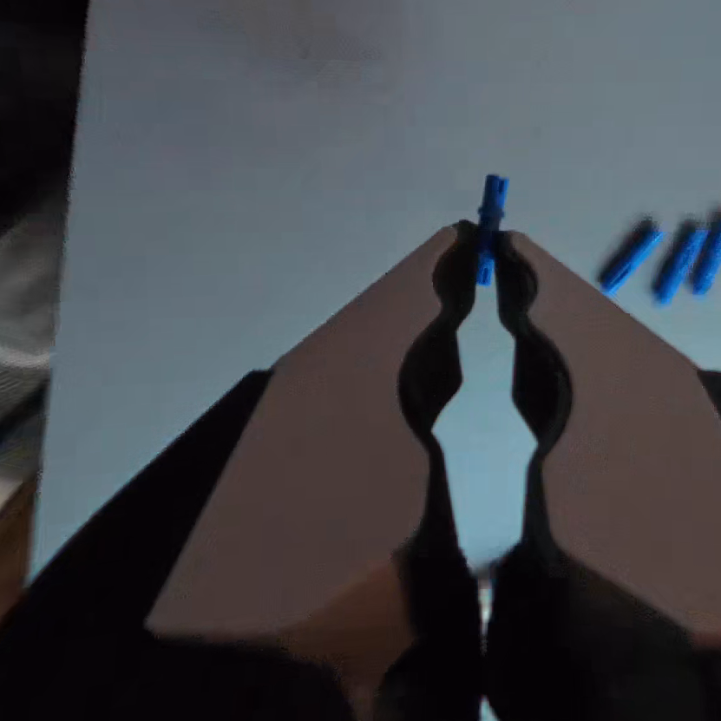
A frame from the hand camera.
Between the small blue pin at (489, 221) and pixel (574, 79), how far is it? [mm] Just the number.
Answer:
63
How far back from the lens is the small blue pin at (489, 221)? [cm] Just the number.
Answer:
13.8
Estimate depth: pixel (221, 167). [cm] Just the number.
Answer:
18.9
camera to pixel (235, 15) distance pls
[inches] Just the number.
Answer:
6.8
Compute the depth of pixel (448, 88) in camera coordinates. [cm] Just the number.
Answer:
17.5
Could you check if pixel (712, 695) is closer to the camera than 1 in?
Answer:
no
